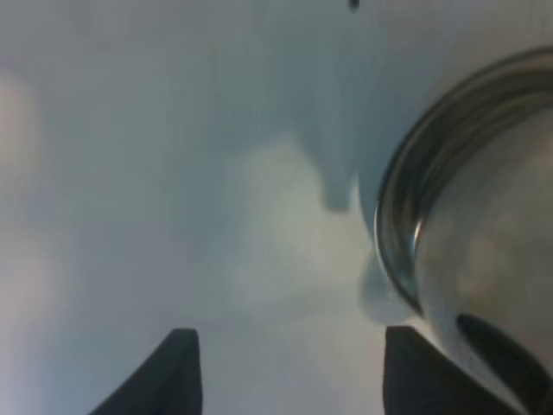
The depth of the spot at pixel (73, 126) is 19.2cm.
The spot at pixel (221, 371) and the spot at pixel (73, 126) are 12.4cm apart.
The estimated depth of the spot at pixel (387, 106) from the camera is 18.0cm.
The estimated distance from the spot at pixel (367, 306) to the spot at pixel (240, 36) is 11.8cm.
